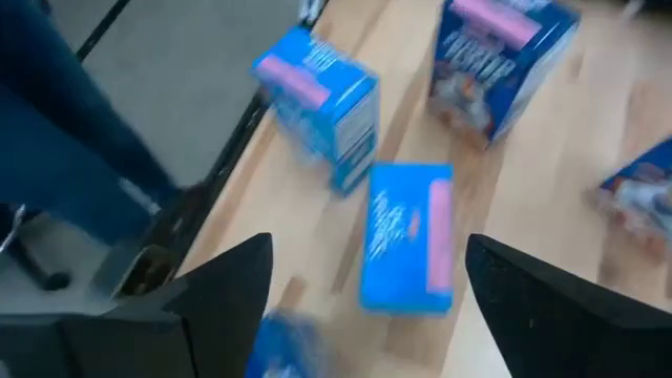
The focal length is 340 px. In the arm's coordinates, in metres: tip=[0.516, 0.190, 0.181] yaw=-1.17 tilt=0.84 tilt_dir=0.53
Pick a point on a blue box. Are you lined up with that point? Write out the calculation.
Blue box: pixel (407, 236)
Spot straight below the gripper: (377, 279)
Gap right in the picture: about 0.014 m
Gap up in the picture: about 0.019 m
Picture right, in the arm's axes = (cos(yaw), sin(yaw)) = (cos(-1.17), sin(-1.17)) = (0.390, -0.921)
Picture up, in the arm's axes = (-sin(yaw), cos(yaw)) = (0.921, 0.390)
Move = gap right * picture right + gap up * picture up = 0.014 * (0.390, -0.921) + 0.019 * (0.921, 0.390) = (0.023, -0.005) m
New position = tip + move = (0.516, 0.190) + (0.023, -0.005) = (0.539, 0.185) m
Length of the move = sqrt(0.023^2 + (-0.005)^2) = 0.024 m
Lined up (within 0.02 m)? 0.024 >= 0.02, so no
